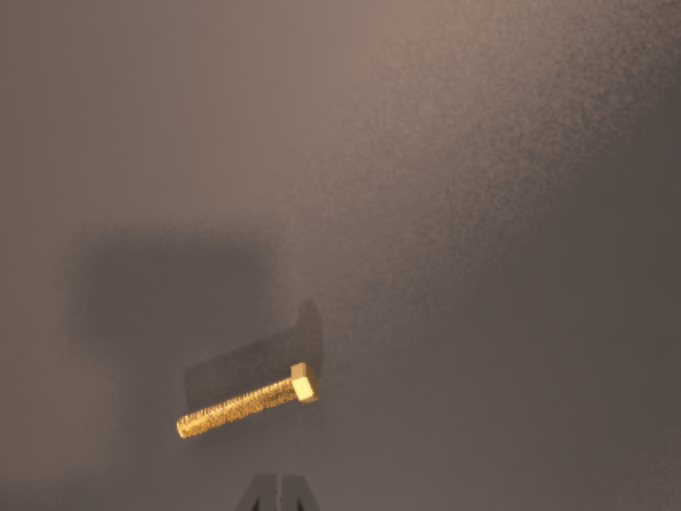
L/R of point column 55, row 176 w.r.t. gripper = left
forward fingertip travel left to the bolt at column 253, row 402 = 5.1 cm
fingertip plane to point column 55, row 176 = 7.8 cm
